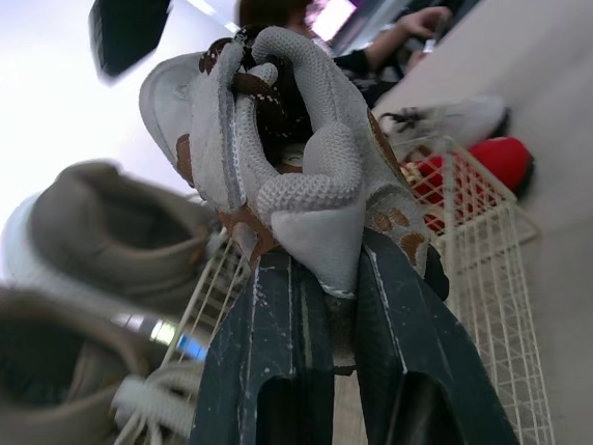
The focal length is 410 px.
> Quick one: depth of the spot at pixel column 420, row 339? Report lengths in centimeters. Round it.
Estimated at 6 centimeters.
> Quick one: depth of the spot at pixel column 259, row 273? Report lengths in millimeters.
It's about 72 millimeters away.
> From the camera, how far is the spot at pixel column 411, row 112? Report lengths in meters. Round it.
Estimated at 0.44 meters.
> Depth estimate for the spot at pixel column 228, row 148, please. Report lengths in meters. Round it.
Approximately 0.09 meters.
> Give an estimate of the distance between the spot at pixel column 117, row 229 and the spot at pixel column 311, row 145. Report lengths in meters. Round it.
Estimated: 0.23 meters.
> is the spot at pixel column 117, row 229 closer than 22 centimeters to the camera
No
